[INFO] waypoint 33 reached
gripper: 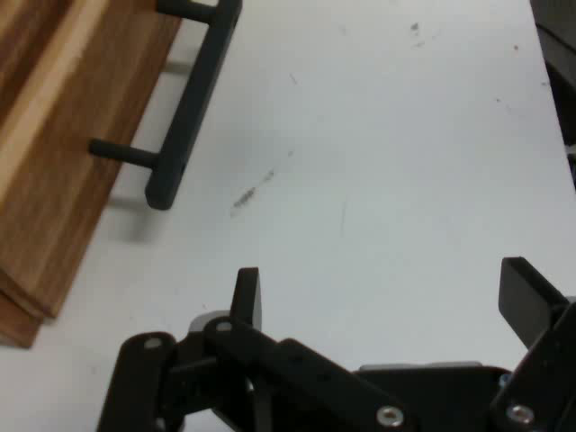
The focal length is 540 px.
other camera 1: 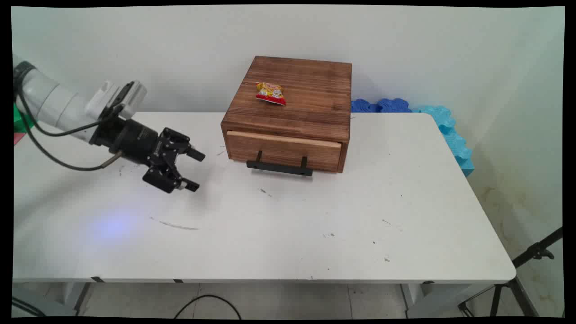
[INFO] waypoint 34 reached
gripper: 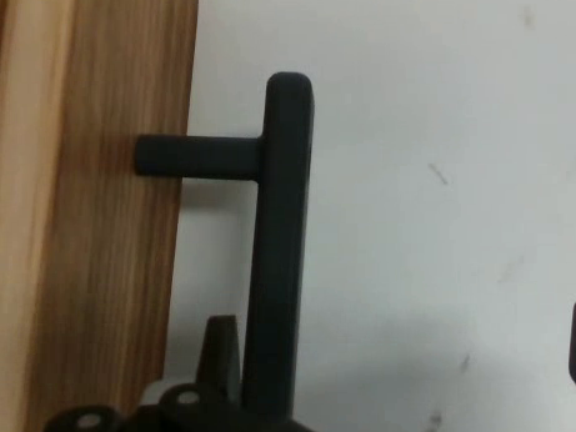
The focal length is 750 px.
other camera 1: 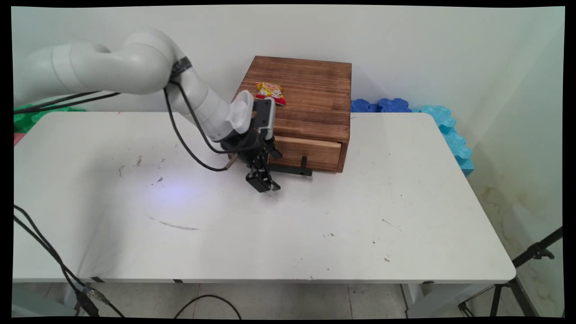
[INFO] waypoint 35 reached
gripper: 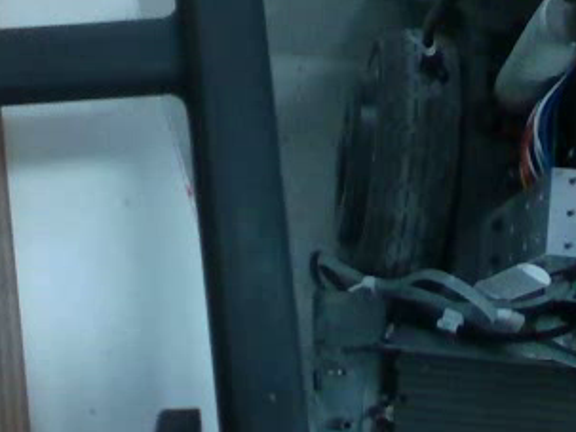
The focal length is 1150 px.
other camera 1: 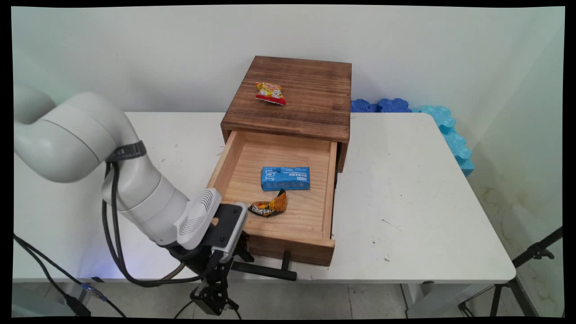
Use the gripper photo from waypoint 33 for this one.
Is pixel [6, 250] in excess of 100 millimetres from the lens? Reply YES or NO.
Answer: YES
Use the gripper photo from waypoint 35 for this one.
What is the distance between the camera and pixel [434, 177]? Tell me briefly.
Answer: Roughly 661 millimetres.
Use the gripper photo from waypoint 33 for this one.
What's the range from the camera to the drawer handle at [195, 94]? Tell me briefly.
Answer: Estimated at 336 millimetres.
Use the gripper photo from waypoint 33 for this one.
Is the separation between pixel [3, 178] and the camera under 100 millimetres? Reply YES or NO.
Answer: NO
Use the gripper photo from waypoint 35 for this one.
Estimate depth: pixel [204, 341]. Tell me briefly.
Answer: The camera is 257 millimetres from pixel [204, 341].
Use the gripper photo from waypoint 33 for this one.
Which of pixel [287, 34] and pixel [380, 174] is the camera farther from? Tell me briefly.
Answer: Pixel [287, 34] is farther.
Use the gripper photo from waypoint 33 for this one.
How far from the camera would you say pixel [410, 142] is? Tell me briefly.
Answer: It's 411 millimetres away.
